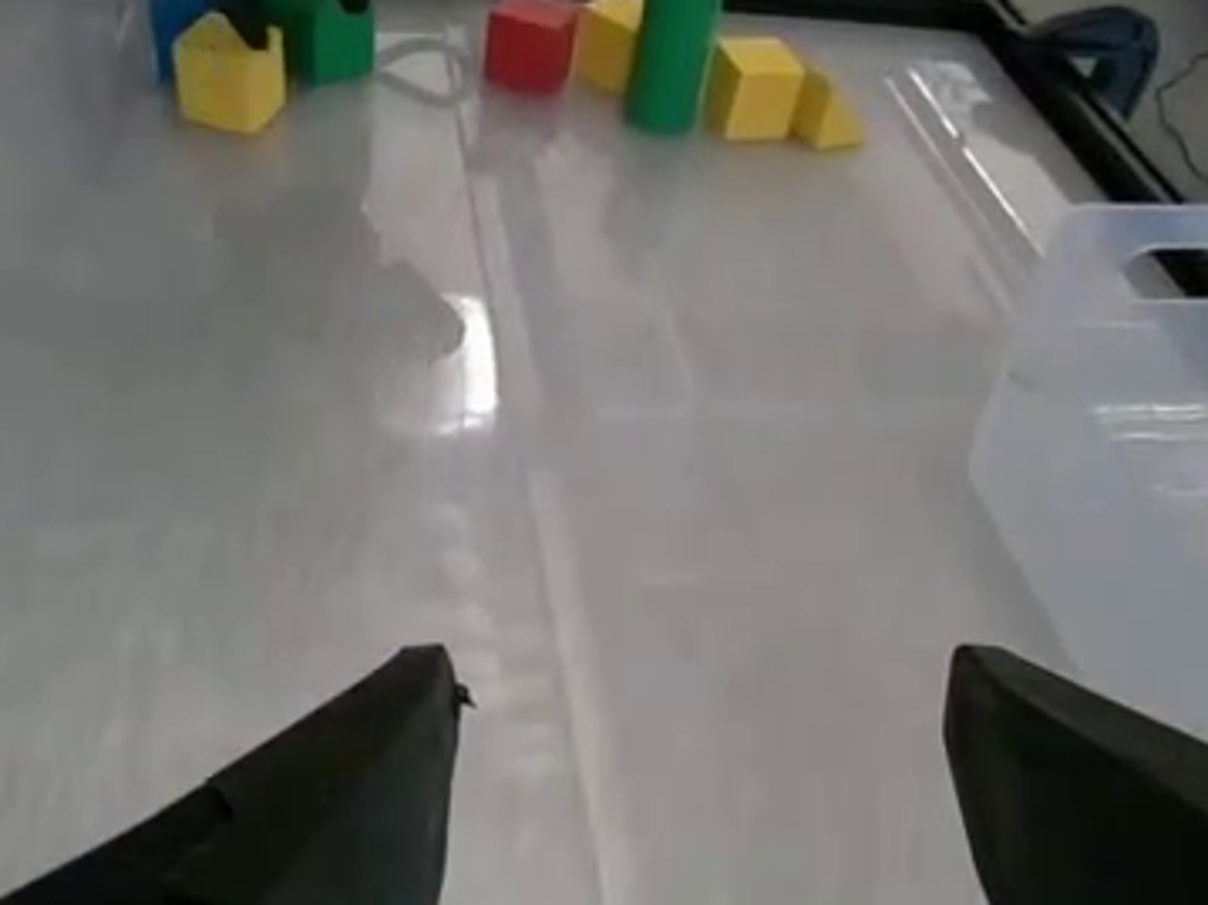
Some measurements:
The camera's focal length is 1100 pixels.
Input: Turning the image 90 degrees clockwise, in which half would the yellow cube at pixel (x=233, y=85) land, top or bottom?
Output: Top.
Input: With the photo rotated by two full turns, is the green cylinder at pixel (x=681, y=5) to the right or left of the yellow cube at pixel (x=233, y=85)?
Output: Right.
